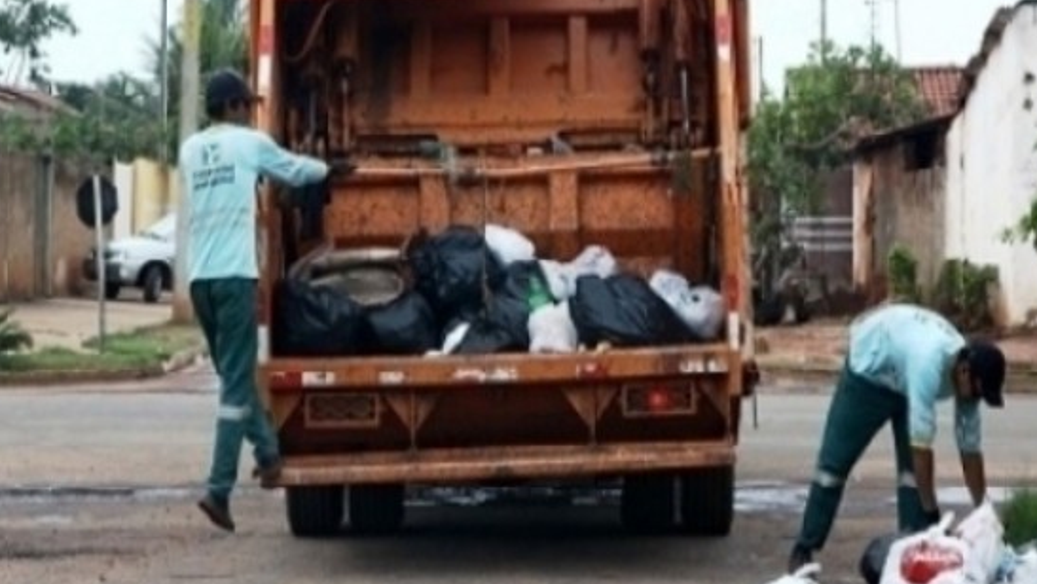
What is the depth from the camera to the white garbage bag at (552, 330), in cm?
1139.1
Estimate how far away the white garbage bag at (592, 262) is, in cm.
1216.0
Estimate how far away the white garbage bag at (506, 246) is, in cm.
1201.6
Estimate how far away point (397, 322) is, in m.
11.41
